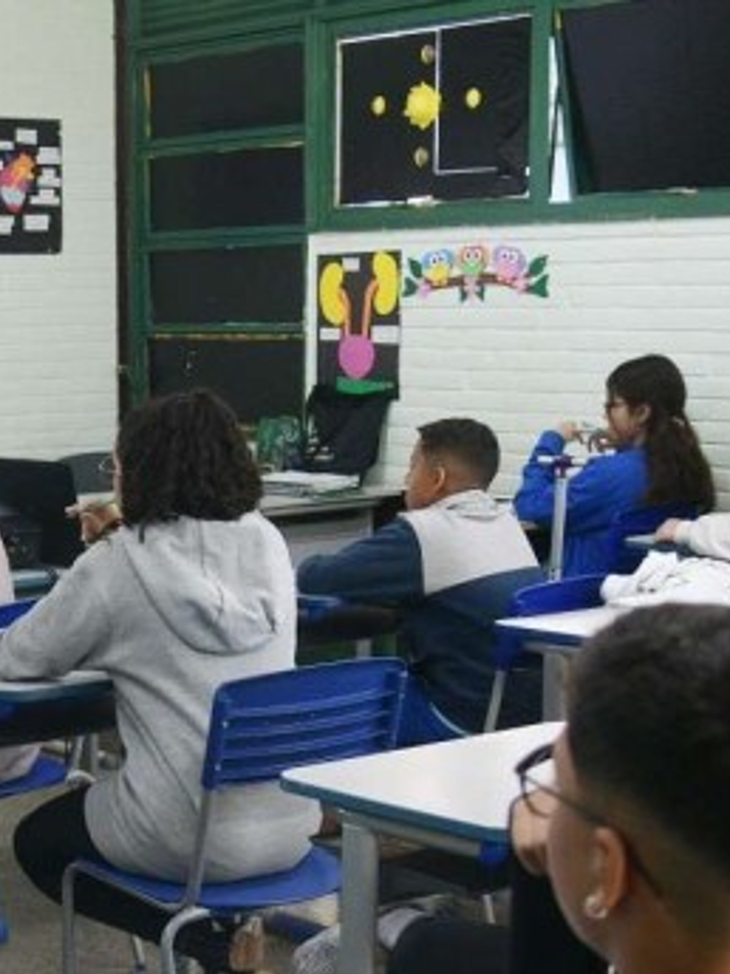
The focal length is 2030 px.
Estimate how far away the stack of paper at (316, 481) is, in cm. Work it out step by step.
Opposite edges: (261, 480), (358, 486)
True size ≈ 31.8 cm
Apparent size = √((358 - 261)² + (486 - 480)²) = 97 px
Depth = focal length · true size / apparent size = 2030 · 31.8 / 97 = 665.5 cm
